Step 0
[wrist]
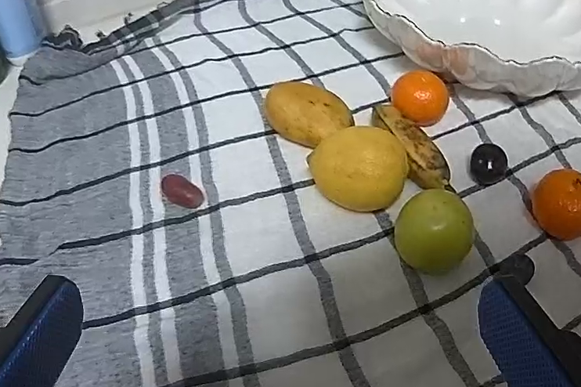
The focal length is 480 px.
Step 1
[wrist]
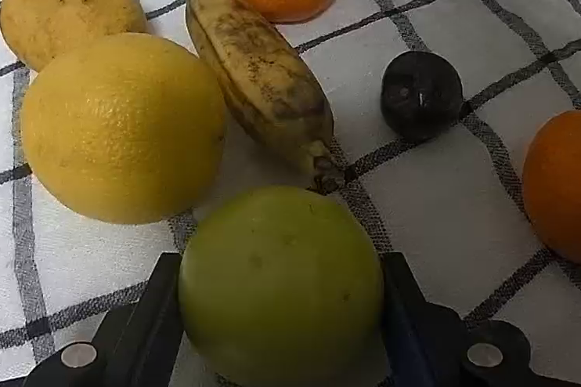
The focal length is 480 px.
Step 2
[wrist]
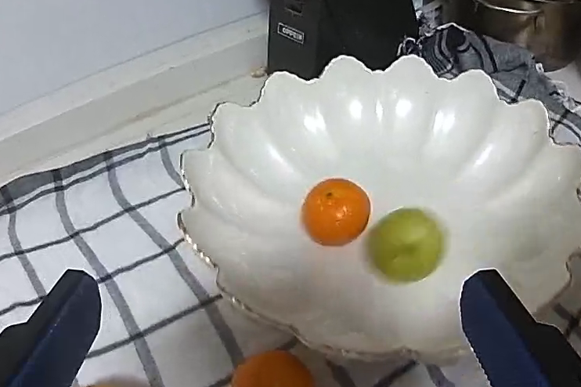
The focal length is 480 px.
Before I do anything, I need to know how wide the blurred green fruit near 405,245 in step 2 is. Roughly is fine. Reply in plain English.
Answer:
Around 5 centimetres across.
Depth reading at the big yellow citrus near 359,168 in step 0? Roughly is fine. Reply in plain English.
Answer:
Maybe 29 centimetres.
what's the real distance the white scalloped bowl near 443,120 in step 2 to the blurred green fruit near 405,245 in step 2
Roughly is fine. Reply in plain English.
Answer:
Just about 15 centimetres.
